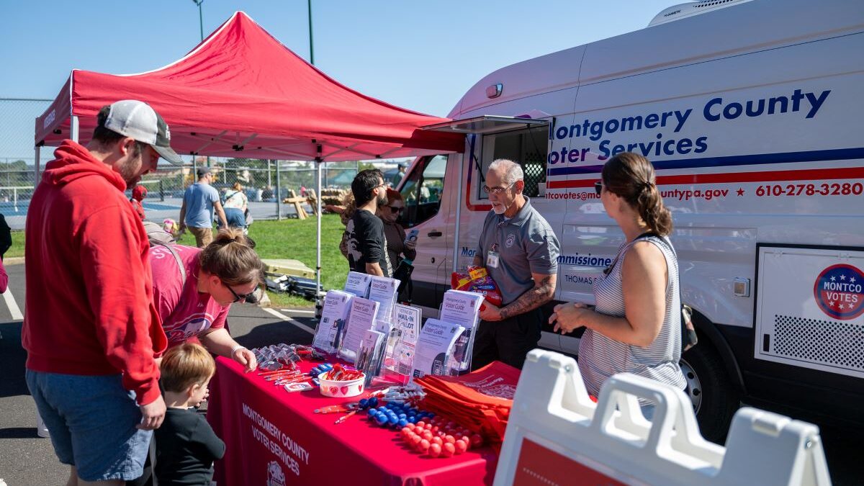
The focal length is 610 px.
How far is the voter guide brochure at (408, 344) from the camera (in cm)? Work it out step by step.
Edges: (407, 305), (407, 375)
Actual size ≈ 30.3 cm
Apparent size = 375 - 305 = 70 px
Distance = focal length * actual size / apparent size = 610 * 30.3 / 70 = 264.0 cm
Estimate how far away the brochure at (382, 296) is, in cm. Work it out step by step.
Edges: (383, 276), (384, 321)
Actual size ≈ 21.2 cm
Apparent size = sqrt((384 - 383)^2 + (321 - 276)^2) = 45 px
Distance = focal length * actual size / apparent size = 610 * 21.2 / 45 = 287.4 cm
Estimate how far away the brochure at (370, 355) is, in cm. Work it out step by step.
Edges: (379, 331), (364, 386)
Actual size ≈ 24.4 cm
Apparent size = sqrt((379 - 364)^2 + (386 - 331)^2) = 57 px
Distance = focal length * actual size / apparent size = 610 * 24.4 / 57 = 261.1 cm
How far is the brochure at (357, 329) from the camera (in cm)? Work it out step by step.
Edges: (366, 299), (349, 362)
Actual size ≈ 31.0 cm
Apparent size = sqrt((366 - 349)^2 + (362 - 299)^2) = 65 px
Distance = focal length * actual size / apparent size = 610 * 31.0 / 65 = 290.9 cm
